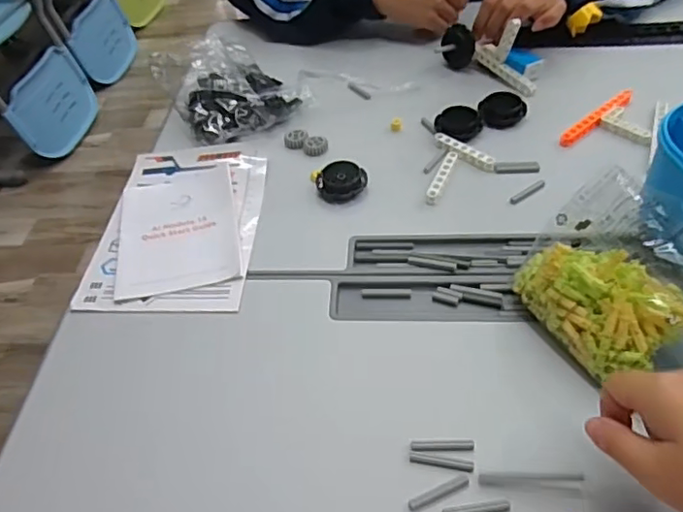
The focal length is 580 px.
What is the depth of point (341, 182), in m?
0.553
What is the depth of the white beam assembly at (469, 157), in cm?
55.6
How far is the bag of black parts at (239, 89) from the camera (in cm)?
66.5
